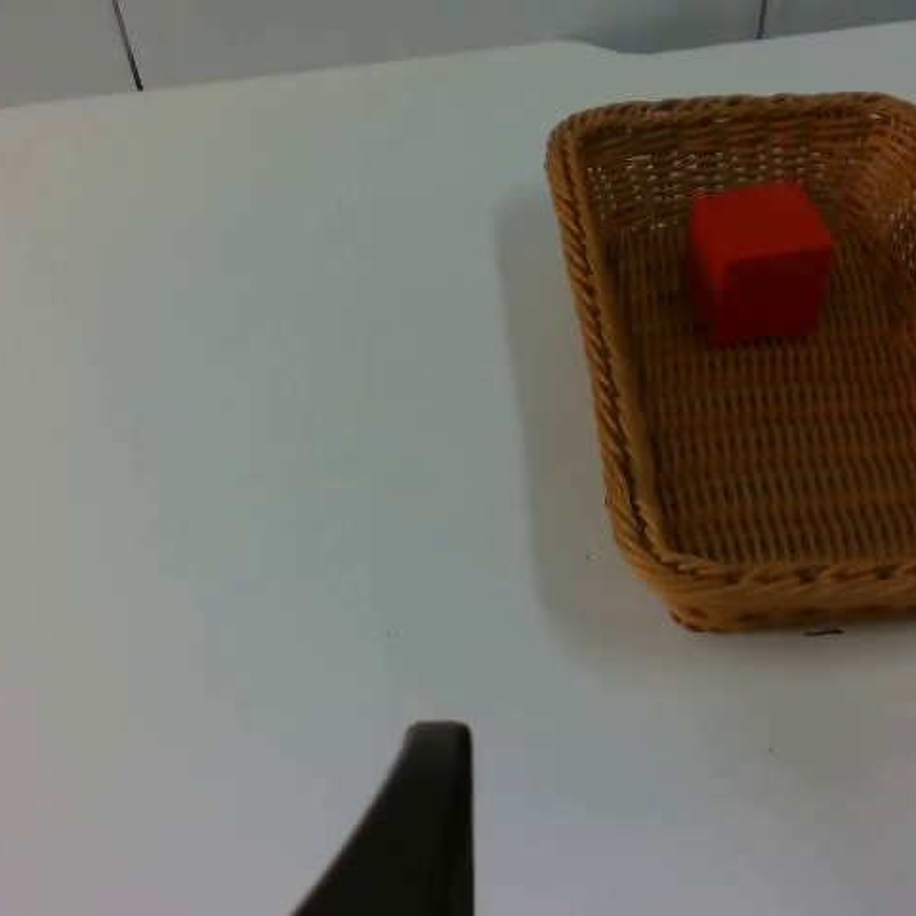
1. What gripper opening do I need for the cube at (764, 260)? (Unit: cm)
6.4 centimetres, roughly.
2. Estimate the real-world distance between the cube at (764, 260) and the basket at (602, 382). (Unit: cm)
Somewhere around 10.0 centimetres.
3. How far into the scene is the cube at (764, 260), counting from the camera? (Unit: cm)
About 49.4 centimetres.
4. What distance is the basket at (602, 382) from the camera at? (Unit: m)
Its depth is about 0.452 metres.
